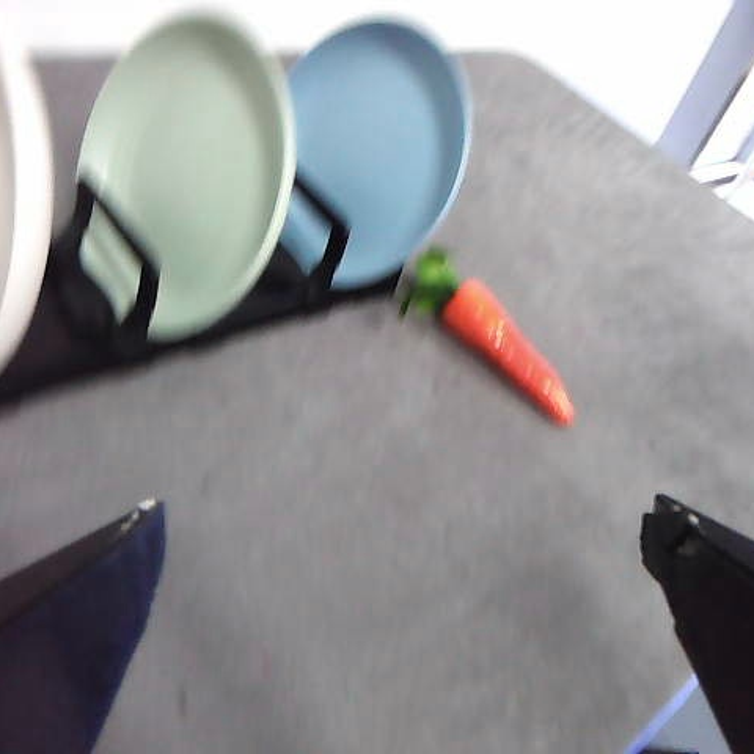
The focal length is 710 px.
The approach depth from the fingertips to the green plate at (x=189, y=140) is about 395 mm.
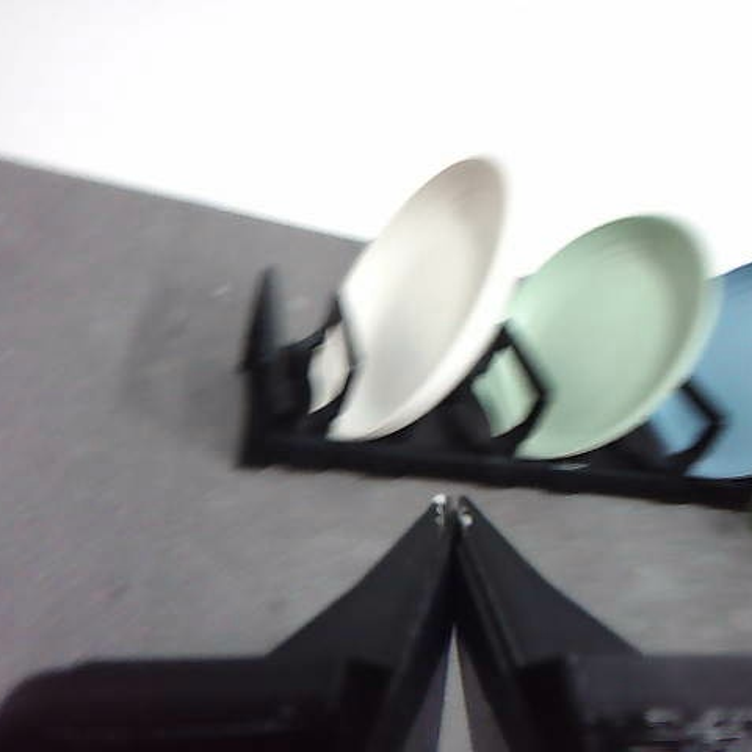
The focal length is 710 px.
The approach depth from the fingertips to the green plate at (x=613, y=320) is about 399 mm.
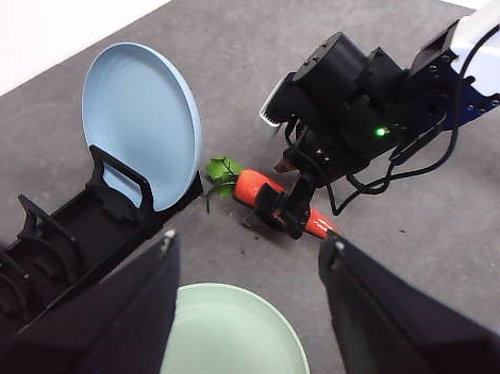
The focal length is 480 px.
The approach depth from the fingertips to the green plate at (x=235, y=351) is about 253 mm.
